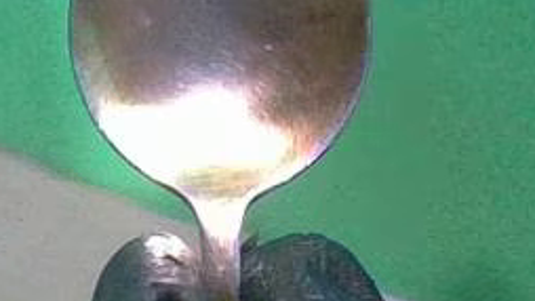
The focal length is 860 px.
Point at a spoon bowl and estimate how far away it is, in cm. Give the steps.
Pixel: (215, 1)
Edge pixels: (113, 145), (368, 15)
Size in the image = √((368 - 113)² + (145 - 15)²) = 286 px
Actual size ≈ 3.7 cm
Depth = focal length · actual size / size in the image = 860 · 3.7 / 286 = 11.1 cm
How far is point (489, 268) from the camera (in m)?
0.29
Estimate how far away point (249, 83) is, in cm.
10.9
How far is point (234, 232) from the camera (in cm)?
10.2
